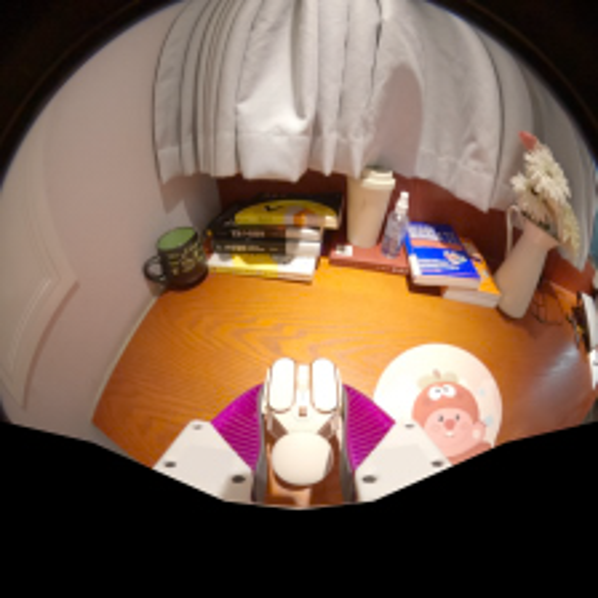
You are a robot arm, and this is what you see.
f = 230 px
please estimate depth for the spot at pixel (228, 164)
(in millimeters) ~290 millimeters
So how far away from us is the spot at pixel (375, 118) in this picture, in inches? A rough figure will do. ~10 inches
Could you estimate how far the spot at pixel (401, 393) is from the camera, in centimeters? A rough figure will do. ~27 centimeters
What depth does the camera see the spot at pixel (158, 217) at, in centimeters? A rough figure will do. ~37 centimeters
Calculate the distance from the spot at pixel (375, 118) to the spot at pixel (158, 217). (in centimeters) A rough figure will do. ~42 centimeters
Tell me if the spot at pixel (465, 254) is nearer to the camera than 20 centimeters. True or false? False
